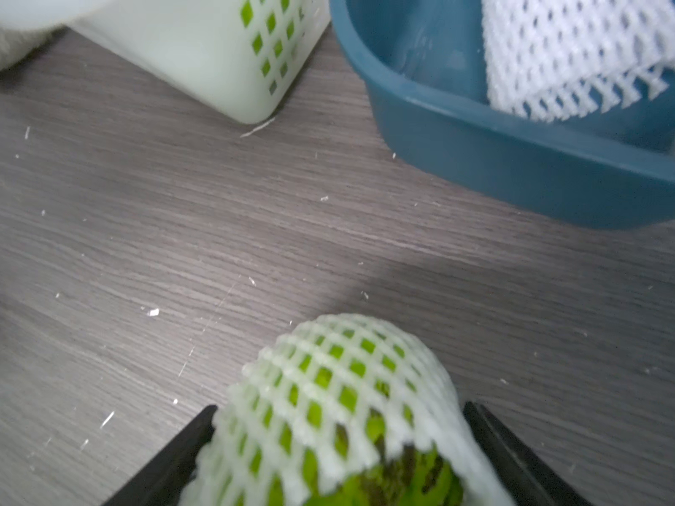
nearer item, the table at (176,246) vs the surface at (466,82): surface at (466,82)
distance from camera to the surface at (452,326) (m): 0.125
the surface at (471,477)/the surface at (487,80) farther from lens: surface at (487,80)
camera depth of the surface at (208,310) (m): 0.156
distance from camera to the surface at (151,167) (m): 0.186
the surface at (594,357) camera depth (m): 0.110
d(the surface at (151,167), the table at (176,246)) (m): 0.056
